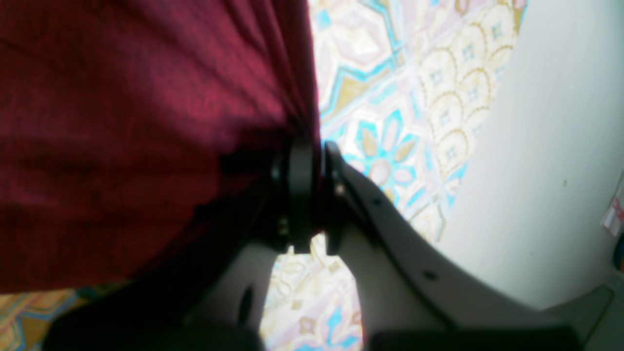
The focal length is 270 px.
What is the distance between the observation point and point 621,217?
46.8 cm

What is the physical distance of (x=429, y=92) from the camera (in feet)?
0.547

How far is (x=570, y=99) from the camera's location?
254 millimetres

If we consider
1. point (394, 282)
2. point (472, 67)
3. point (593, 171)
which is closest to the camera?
point (394, 282)

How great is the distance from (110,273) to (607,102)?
1.558 feet

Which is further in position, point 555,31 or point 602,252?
point 602,252

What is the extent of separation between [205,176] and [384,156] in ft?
0.345

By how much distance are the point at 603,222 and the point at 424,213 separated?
0.454 m

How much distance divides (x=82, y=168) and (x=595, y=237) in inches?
25.36

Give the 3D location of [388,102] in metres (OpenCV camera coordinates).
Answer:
(0.045, -0.043, 0.155)

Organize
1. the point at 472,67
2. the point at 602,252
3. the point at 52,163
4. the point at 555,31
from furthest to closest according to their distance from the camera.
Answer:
the point at 602,252, the point at 555,31, the point at 472,67, the point at 52,163

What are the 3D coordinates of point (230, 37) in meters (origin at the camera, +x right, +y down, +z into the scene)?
(-0.030, -0.052, 0.099)

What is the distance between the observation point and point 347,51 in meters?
0.134

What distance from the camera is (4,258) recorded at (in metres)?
0.089

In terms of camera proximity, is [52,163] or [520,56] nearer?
[52,163]

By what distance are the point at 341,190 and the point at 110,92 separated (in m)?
0.084

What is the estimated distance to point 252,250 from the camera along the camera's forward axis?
71 millimetres

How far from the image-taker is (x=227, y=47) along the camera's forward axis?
0.099m

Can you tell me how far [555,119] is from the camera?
0.824 feet

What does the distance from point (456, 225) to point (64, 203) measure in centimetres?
24.9

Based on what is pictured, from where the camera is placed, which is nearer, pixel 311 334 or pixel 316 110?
pixel 316 110

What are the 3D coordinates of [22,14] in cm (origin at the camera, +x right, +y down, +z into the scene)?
(-8.8, -5.0, 7.9)

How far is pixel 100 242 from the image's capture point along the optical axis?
101 millimetres
